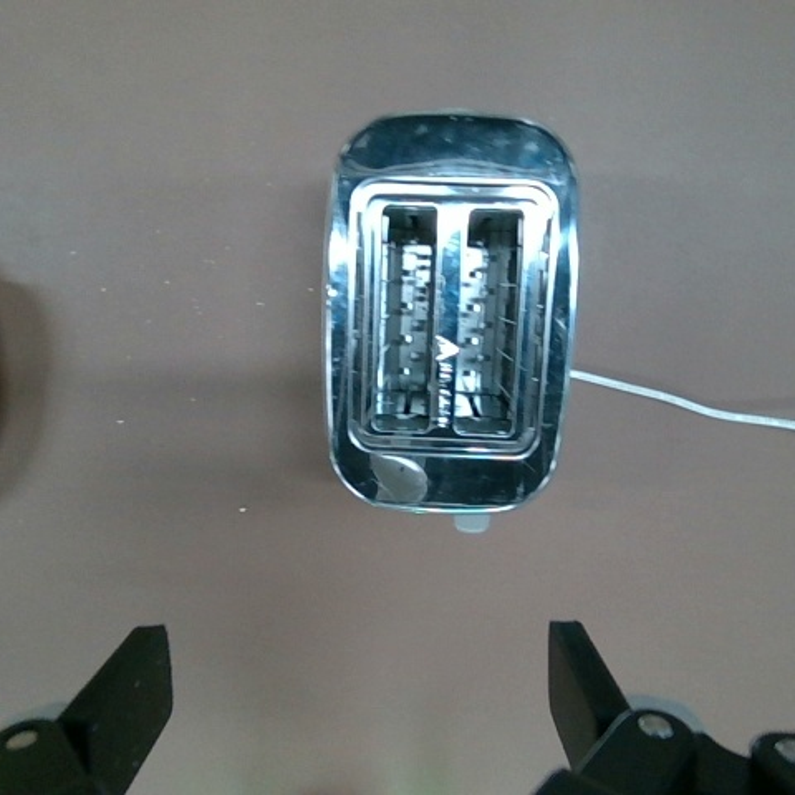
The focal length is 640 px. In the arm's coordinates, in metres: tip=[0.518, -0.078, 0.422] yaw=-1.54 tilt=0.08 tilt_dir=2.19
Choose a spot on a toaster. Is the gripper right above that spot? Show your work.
Toaster: pixel (448, 340)
Going straight down, the gripper lands at: (406, 430)
Gap right in the picture ≈ 0.027 m
Gap up in the picture ≈ 0.058 m
Picture right, in the arm's axes = (cos(yaw), sin(yaw)) = (cos(-1.54), sin(-1.54)) = (0.031, -1.000)
Picture up, in the arm's axes = (-sin(yaw), cos(yaw)) = (1.000, 0.031)
Move = gap right × picture right + gap up × picture up = 0.027 × (0.031, -1.000) + 0.058 × (1.000, 0.031) = (0.059, -0.025) m
Goal = tip + move = (0.518, -0.078) + (0.059, -0.025) = (0.577, -0.103) m
Distance to move = √(0.059² + (-0.025)²) = 0.064 m
Lined up (within 0.02 m)? 0.064 ≥ 0.02, so no
